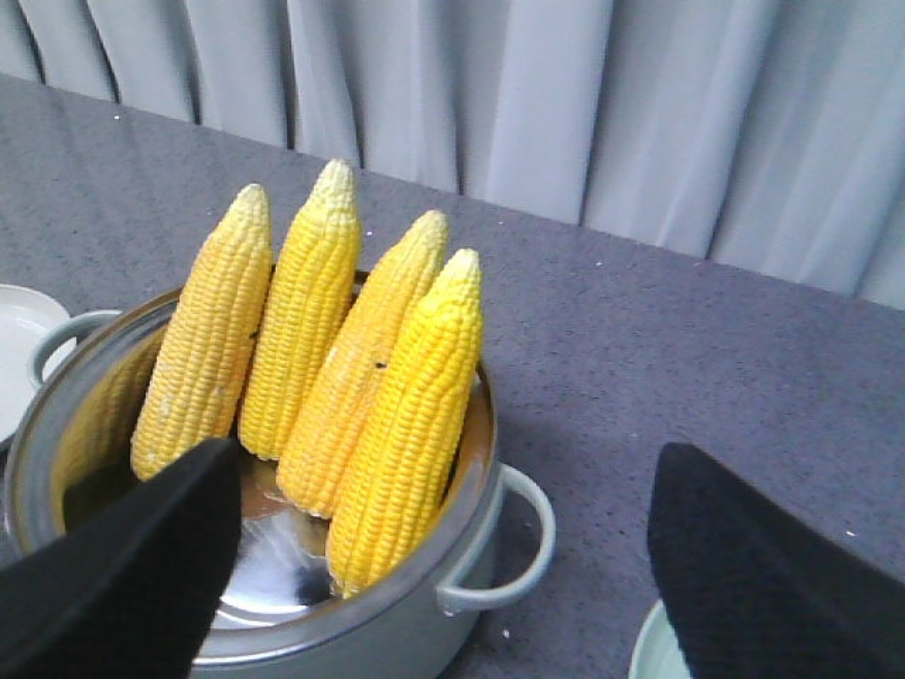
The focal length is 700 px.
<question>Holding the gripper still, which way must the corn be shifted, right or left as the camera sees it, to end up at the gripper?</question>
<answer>right</answer>
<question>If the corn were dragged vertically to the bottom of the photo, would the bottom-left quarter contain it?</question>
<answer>yes</answer>
